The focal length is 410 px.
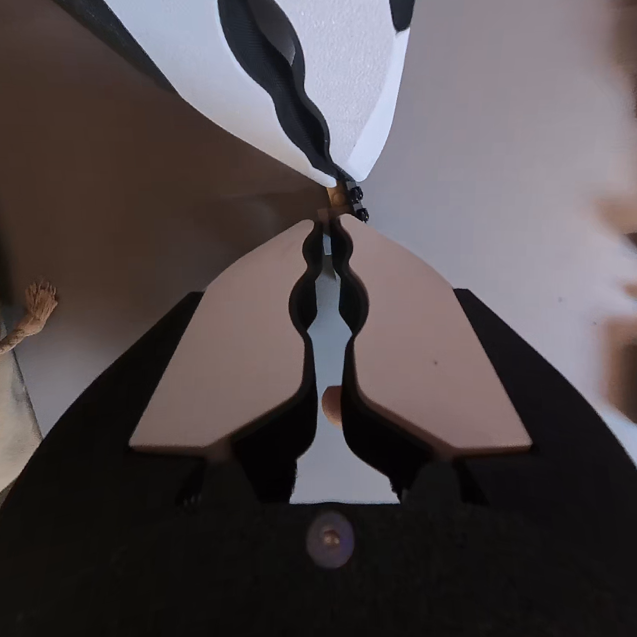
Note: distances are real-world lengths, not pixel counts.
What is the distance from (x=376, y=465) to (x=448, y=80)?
11.8cm

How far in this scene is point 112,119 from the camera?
157 mm

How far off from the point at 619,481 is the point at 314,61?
96 millimetres

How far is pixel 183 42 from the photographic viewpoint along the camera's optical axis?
0.286 ft

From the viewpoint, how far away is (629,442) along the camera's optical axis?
0.162 metres

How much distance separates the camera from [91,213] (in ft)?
0.582

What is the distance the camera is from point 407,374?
78 millimetres

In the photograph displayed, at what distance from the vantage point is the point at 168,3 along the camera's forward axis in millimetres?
79

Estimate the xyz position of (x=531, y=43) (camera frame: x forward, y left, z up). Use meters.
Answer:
(0.113, -0.066, 0.086)

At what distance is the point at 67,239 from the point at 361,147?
0.488 feet

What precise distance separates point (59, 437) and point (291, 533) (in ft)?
0.135

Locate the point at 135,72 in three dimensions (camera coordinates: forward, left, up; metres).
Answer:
(0.146, 0.071, 0.096)

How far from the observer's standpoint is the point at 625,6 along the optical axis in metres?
0.104

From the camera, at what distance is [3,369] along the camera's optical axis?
0.210 meters

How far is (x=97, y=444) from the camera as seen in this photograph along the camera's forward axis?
2.72 inches

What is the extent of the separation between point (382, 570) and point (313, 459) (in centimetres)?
15.5

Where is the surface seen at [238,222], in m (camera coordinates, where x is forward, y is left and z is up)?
(0.163, 0.033, 0.041)
